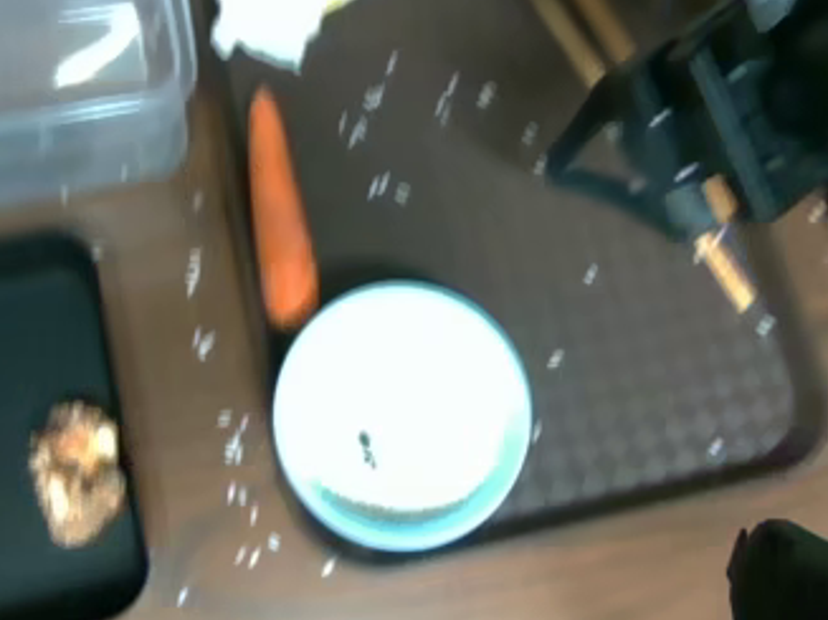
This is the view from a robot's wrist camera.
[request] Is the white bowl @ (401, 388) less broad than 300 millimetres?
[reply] Yes.
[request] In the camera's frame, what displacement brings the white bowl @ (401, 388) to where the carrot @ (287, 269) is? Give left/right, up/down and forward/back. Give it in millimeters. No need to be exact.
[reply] 58 left; 60 up; 0 forward
